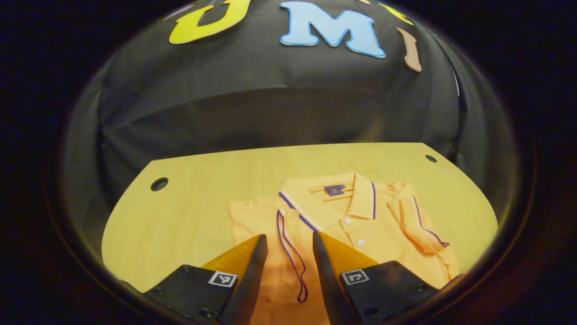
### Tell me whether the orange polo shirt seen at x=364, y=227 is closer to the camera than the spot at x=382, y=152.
yes

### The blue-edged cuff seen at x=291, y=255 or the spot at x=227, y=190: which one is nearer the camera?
the blue-edged cuff seen at x=291, y=255

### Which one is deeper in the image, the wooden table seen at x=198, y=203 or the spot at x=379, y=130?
the spot at x=379, y=130

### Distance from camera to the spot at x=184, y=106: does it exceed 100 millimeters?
yes

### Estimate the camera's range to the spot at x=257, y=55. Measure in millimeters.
310 millimeters

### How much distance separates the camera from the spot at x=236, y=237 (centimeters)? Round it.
17 centimeters

